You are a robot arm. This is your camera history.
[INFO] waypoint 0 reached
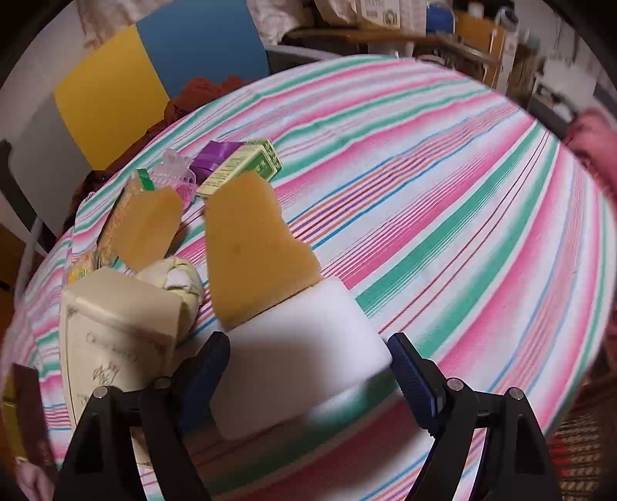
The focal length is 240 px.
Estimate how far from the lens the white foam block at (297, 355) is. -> The white foam block at (297, 355) is at a depth of 10.5 cm.
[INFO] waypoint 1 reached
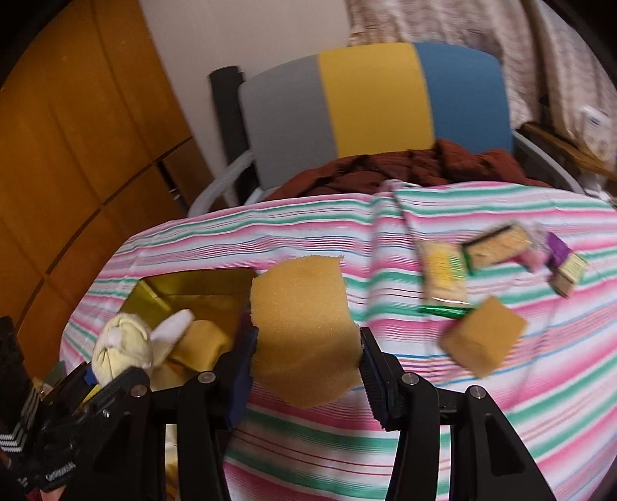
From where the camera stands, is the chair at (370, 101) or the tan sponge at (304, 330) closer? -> Between the chair at (370, 101) and the tan sponge at (304, 330), the one closer to the camera is the tan sponge.
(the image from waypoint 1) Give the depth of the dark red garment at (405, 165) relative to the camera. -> The dark red garment at (405, 165) sits 66.9 cm from the camera.
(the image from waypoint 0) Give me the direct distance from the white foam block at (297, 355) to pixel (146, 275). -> The actual distance between the white foam block at (297, 355) and pixel (146, 275) is close to 10.7 cm.
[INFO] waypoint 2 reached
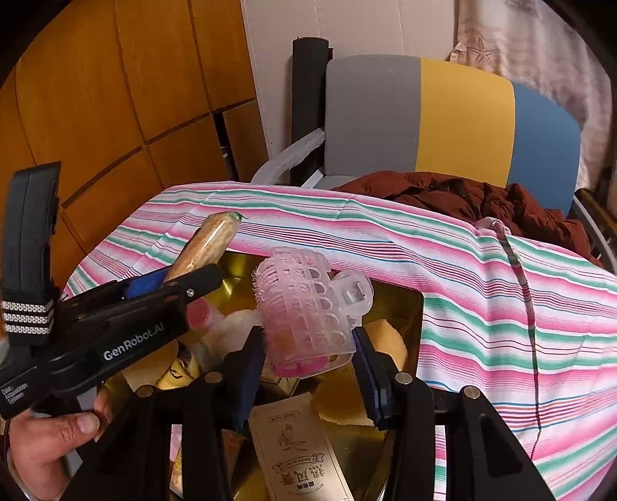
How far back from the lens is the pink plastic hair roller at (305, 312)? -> The distance between the lens and the pink plastic hair roller at (305, 312) is 10.6 cm.
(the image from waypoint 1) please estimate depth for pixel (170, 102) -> As far as I can tell, pixel (170, 102) is 91.5 cm from the camera.
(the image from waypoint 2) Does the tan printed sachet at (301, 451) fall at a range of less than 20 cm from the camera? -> yes
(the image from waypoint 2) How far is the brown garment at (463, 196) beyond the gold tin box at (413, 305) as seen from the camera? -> The extra depth of the brown garment at (463, 196) over the gold tin box at (413, 305) is 29.3 cm.
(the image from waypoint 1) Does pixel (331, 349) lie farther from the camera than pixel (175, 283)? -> no
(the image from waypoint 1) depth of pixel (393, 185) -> Along the camera's viewing axis, pixel (393, 185) is 38.0 cm out.
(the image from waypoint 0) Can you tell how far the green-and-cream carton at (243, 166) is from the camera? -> The z-distance from the camera to the green-and-cream carton at (243, 166) is 17.7 cm.
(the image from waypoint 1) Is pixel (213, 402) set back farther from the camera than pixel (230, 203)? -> no
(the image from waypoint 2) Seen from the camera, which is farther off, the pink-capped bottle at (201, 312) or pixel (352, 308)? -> Of the pink-capped bottle at (201, 312) and pixel (352, 308), the one farther from the camera is the pink-capped bottle at (201, 312).
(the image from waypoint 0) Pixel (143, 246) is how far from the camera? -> As far as I can tell, pixel (143, 246) is 15.5 cm from the camera.
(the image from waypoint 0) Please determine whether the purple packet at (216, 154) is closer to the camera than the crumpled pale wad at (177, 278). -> no
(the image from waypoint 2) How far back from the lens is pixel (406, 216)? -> The photo places pixel (406, 216) at a depth of 36.7 cm.
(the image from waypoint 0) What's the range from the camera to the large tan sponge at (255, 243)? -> The distance from the camera to the large tan sponge at (255, 243) is 12.2 cm.
